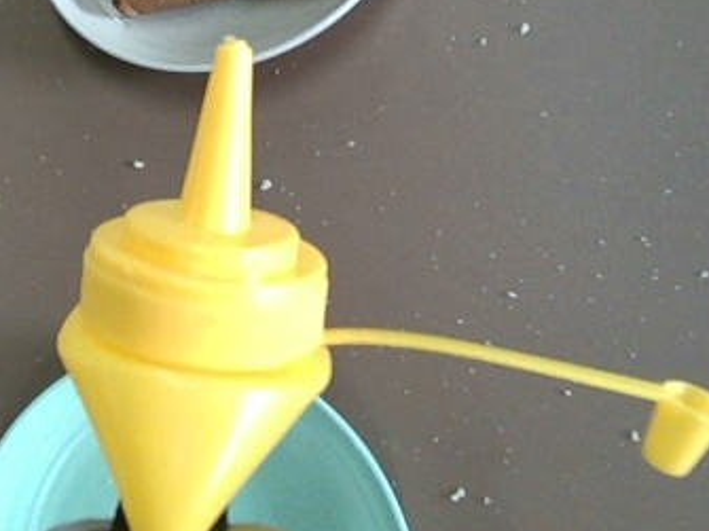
### Which is further off, the point at (28, 30) or the yellow squeeze bottle seen at (191, 341)? Answer in a sentence.
From the camera's viewpoint, the farther of the point at (28, 30) and the yellow squeeze bottle seen at (191, 341) is the point at (28, 30).

### I want to know how far the point at (561, 271) is from the camera. Answer in a sentence.
The camera depth at the point at (561, 271) is 34.3 centimetres.

### Estimate the distance between the camera and the point at (303, 422). Answer in a sentence.
The point at (303, 422) is at a depth of 33.5 centimetres.

### Of the two, the point at (130, 119) and the point at (659, 521), which one is farther back? Answer in a sentence.
Given the point at (130, 119) and the point at (659, 521), the farther one from the lens is the point at (130, 119).

